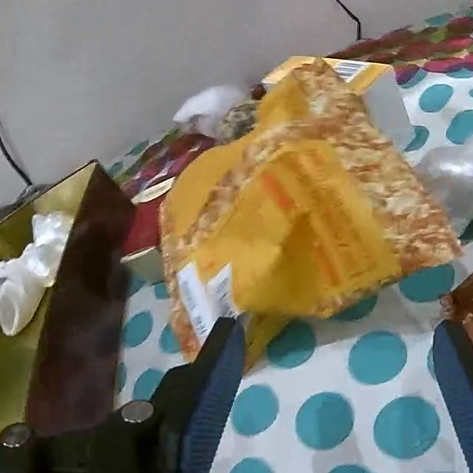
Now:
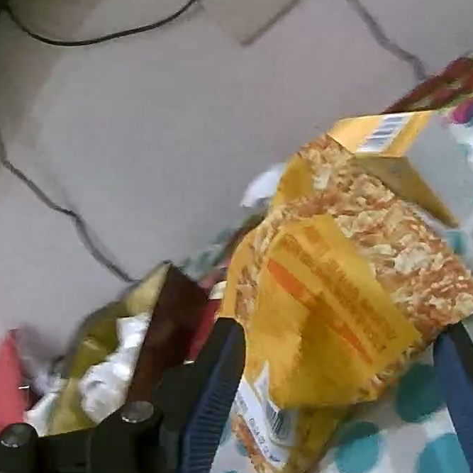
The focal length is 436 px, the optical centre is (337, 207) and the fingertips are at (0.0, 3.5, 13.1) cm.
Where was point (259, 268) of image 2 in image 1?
[247, 175]
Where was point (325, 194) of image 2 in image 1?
[325, 122]
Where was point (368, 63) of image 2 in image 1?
[316, 13]
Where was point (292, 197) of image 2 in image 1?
[294, 116]
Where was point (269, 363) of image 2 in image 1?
[233, 266]
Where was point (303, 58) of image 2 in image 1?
out of view
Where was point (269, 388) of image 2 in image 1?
[230, 290]
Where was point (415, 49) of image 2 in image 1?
[359, 11]
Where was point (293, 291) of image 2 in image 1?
[282, 204]
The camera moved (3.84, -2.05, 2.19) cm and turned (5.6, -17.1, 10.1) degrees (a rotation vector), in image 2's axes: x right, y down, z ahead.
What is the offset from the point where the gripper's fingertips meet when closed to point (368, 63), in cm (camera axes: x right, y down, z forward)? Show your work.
Same point in image 1: (316, 13)
Lens distortion: too large to triangulate
Depth by eye ≈ 34.0 cm
Right of the camera ≈ 2.5 cm
Down from the camera ≈ -11.7 cm
From the fingertips = (right, down, depth) − fingertips = (2.5, -11.7, 34.0) − (0.0, 3.5, 13.1) = (2.5, -15.2, 20.9) cm
If I closed now, would that point be between the fingertips? no
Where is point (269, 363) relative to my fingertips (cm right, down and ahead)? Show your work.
Same point in image 1: (233, 266)
Lens distortion: small
Corrected for the turn = (233, 266) rotated by (-5.6, 17.1, -10.1) degrees = (379, 314)
Parallax in x = 379 − 269 = 110 px
Pixels from centre = 379 − 337 = 42 px
Depth = (focal length × move right − pixels from centre × move ahead) ÷ parallax = (436 × 3.84 − 42 × 2.19) ÷ 110 = (1674.24 − 91.98) ÷ 110 = 1582.26 ÷ 110 = 14.4 cm
Right of the camera ≈ -2.3 cm
Down from the camera ≈ 5.4 cm
From the fingertips = (right, down, depth) − fingertips = (-2.3, 5.4, 14.4) − (0.0, 3.5, 13.1) = (-2.3, 1.9, 1.3) cm
If I closed now, would that point be between the fingertips? no
